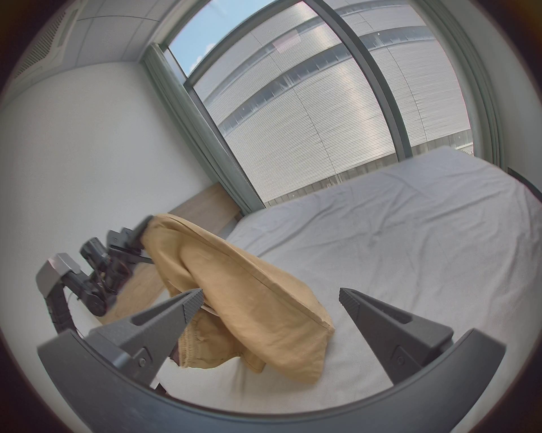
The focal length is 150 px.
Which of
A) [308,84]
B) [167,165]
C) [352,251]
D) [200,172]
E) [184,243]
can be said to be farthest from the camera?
[200,172]

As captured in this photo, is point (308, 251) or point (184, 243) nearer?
point (184, 243)

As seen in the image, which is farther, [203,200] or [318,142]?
[203,200]

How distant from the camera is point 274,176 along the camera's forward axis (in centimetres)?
138.2

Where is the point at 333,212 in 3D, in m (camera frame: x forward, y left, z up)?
(0.759, -0.342, 0.027)

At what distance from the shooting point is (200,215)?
3.898 feet

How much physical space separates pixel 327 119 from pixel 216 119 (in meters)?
1.09

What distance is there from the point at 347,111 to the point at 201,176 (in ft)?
4.75

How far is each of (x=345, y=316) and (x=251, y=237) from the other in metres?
0.81

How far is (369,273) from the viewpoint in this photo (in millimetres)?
362

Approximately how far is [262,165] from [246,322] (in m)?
1.35

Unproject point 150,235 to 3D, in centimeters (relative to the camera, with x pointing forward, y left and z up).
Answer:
(20.2, 20.3, -3.1)

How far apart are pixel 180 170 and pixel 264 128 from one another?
867 millimetres

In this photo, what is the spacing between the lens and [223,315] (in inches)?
7.73

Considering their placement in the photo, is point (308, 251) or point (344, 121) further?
point (344, 121)

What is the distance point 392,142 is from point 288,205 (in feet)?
3.32

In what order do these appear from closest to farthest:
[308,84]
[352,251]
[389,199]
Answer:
[352,251] < [389,199] < [308,84]

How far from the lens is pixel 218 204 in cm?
137.7

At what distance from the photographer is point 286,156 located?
1248 millimetres

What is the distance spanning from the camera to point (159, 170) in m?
1.03

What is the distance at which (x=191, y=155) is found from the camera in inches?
53.01

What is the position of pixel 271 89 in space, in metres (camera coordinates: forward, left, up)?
(0.988, -0.003, 1.067)

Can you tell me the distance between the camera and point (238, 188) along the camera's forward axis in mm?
1415
